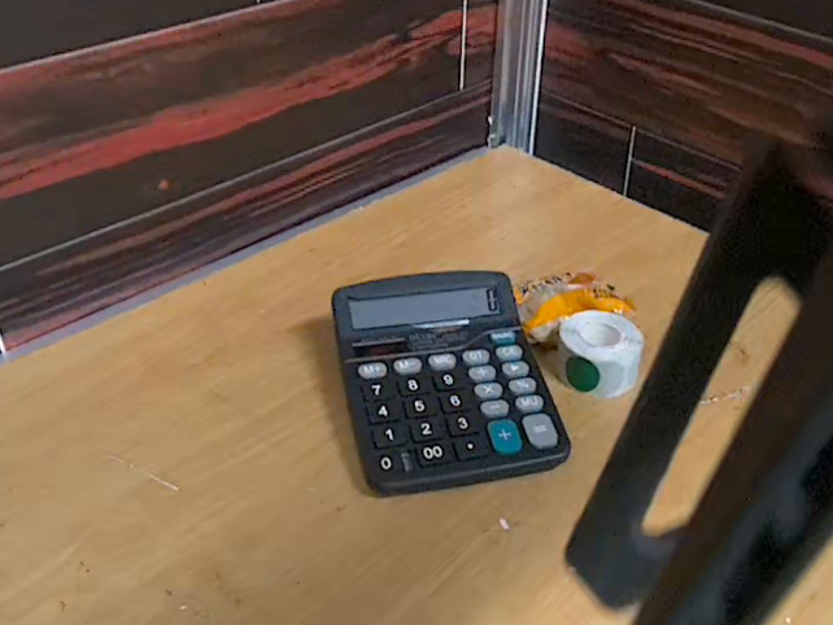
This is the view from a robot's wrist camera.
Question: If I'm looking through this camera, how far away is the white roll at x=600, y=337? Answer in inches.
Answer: About 21.7 in

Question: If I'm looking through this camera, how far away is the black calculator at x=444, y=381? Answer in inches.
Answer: About 20.4 in

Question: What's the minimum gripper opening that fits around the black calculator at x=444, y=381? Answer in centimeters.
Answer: About 11.6 cm

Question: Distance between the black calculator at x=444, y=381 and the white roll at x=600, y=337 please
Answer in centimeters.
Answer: About 10.6 cm

